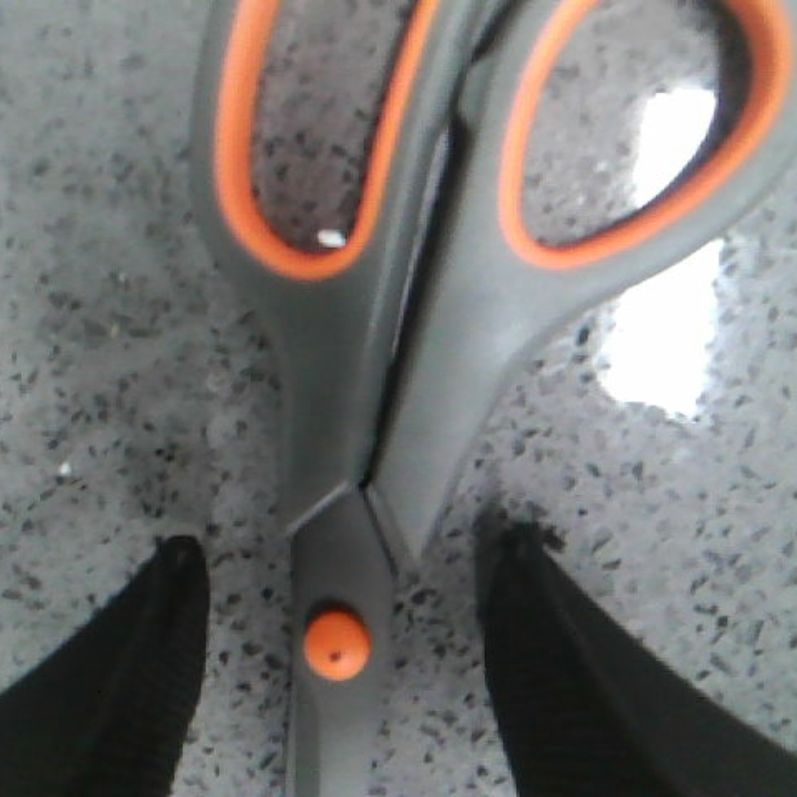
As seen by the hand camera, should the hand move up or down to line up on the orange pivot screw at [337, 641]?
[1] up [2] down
2
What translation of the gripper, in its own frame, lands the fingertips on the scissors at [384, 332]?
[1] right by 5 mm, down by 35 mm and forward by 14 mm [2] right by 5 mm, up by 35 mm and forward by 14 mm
2
